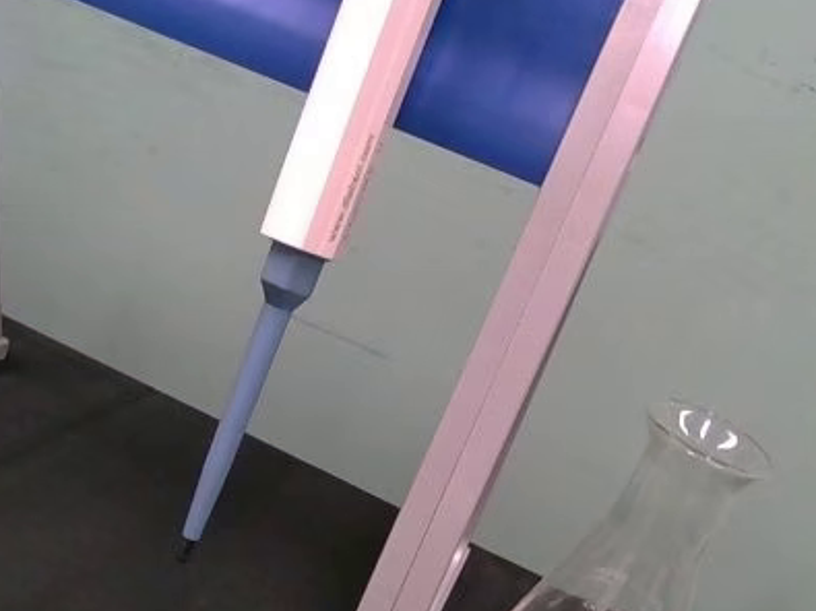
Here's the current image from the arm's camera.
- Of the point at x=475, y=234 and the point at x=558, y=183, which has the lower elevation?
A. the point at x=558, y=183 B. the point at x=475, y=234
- B. the point at x=475, y=234
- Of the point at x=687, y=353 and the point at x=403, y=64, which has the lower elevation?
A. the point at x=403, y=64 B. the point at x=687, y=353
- B. the point at x=687, y=353
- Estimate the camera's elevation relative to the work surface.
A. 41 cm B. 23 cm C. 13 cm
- B. 23 cm
